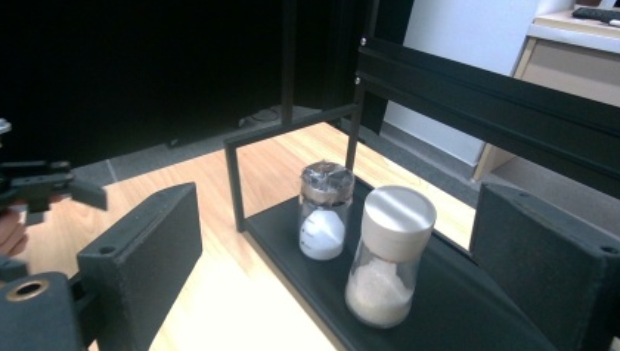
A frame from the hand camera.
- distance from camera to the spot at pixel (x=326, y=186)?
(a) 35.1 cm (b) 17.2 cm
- a
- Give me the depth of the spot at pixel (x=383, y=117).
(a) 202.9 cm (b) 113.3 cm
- a
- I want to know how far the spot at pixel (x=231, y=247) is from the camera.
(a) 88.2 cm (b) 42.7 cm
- b
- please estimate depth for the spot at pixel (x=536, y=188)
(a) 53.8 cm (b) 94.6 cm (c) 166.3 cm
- c
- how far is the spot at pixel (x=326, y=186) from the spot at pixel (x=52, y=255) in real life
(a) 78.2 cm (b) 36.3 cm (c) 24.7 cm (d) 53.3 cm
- b
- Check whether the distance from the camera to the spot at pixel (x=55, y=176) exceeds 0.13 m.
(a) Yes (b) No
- a
